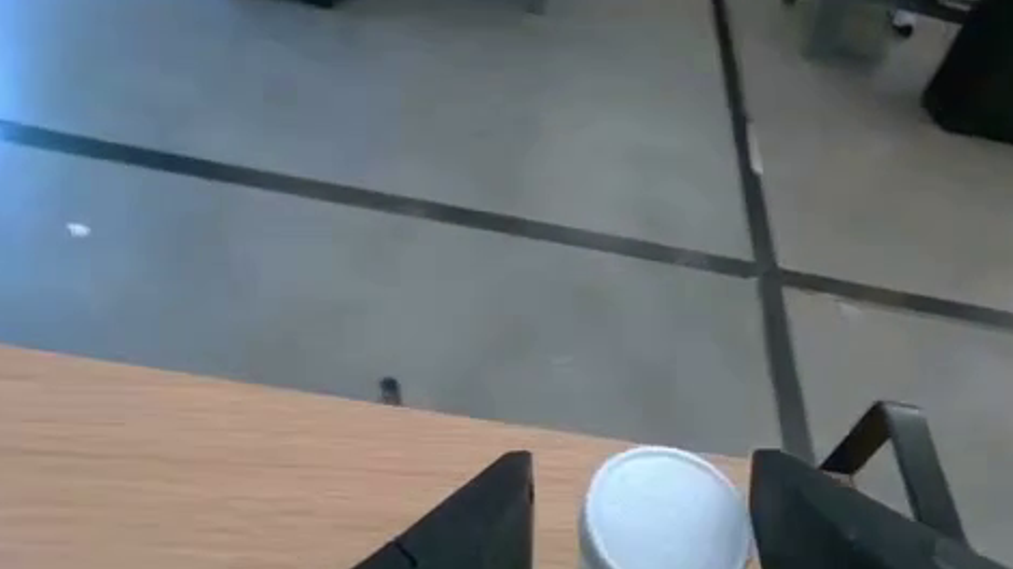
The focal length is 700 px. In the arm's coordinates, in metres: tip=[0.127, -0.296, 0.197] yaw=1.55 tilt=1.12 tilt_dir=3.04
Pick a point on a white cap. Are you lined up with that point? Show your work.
White cap: pixel (667, 520)
Going straight down, the gripper lands at: (656, 477)
Offset right in the image ~ 0.001 m
Offset up in the image ~ -0.008 m
Image right, in the arm's axes = (cos(yaw), sin(yaw)) = (cos(1.55), sin(1.55)) = (0.021, 1.000)
Image up, in the arm's axes = (-sin(yaw), cos(yaw)) = (-1.000, 0.021)
Move = offset right * image right + offset up * image up = 0.001 * (0.021, 1.000) + (-0.008) * (-1.000, 0.021) = (0.008, 0.001) m
New position = tip + move = (0.127, -0.296) + (0.008, 0.001) = (0.135, -0.295) m
Distance to move = sqrt(0.008**2 + 0.001**2) = 0.008 m
Lined up (within 0.02 m)? 0.008 < 0.02, so yes
